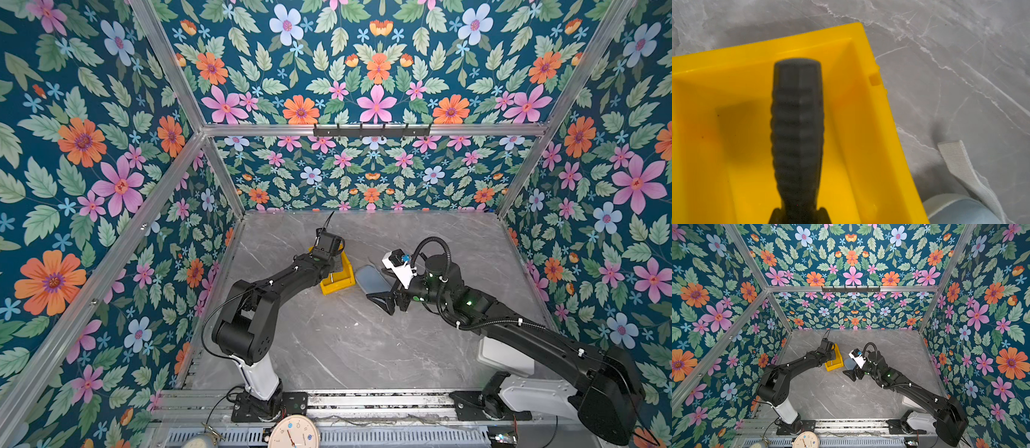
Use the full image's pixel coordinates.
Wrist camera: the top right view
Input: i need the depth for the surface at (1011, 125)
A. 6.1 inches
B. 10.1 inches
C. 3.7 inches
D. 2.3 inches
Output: B.
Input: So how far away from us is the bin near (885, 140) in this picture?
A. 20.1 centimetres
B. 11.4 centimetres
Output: B.
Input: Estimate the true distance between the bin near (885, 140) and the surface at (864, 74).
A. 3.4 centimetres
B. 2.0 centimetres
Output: A.
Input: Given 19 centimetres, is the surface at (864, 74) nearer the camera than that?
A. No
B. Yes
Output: B.
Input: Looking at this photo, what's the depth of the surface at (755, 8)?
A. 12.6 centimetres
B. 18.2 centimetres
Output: B.
